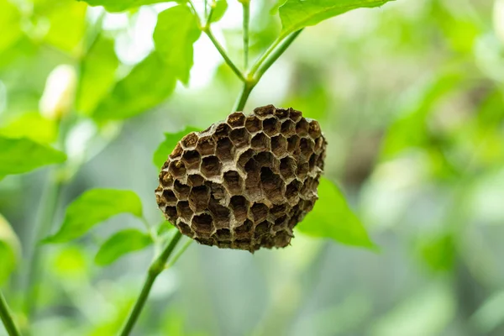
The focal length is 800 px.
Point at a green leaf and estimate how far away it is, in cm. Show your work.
Position in the image: (95, 212)
Endpoints: (44, 239), (136, 194)
Apparent size = √((136 − 44)² + (239 − 194)²) = 102 px
Physical size ≈ 3.4 cm
Distance from the camera = focal length × physical size ÷ apparent size = 800 × 3.4 ÷ 102 = 26.7 cm
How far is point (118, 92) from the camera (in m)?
0.29
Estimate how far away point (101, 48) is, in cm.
37.5
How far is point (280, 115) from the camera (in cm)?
22.5
